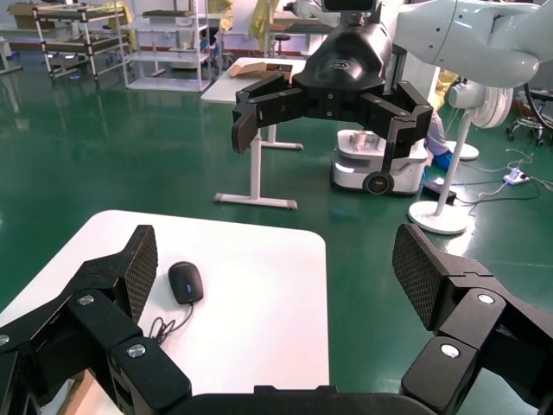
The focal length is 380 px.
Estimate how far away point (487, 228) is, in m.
2.203
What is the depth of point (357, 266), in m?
1.932
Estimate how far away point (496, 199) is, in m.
2.492
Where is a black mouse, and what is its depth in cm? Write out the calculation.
Pixel: (185, 281)
Edges: (180, 262), (190, 302)
Size in pixels = √((190 - 180)² + (302 - 262)²) = 41 px
True size ≈ 8.0 cm
Distance = focal length × true size / size in pixels = 380 × 8.0 / 41 = 74.1 cm
